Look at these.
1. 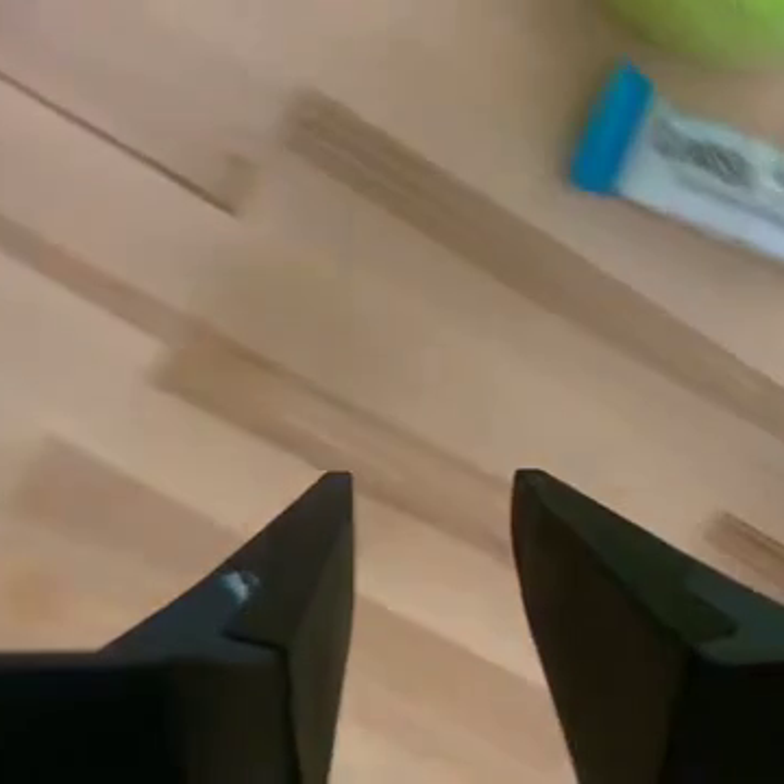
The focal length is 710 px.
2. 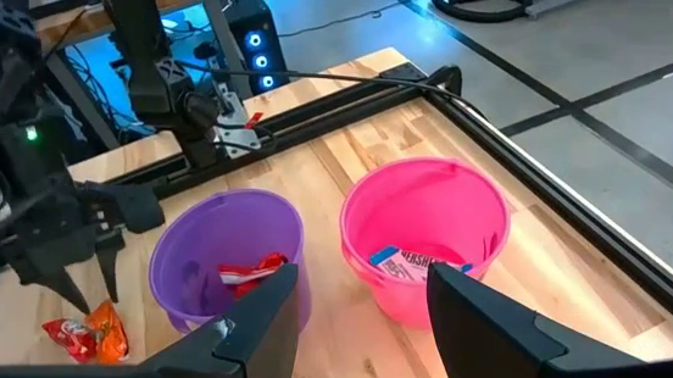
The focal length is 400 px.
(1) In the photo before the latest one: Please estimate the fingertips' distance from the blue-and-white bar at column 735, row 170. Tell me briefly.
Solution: Around 14.6 centimeters, I'd say.
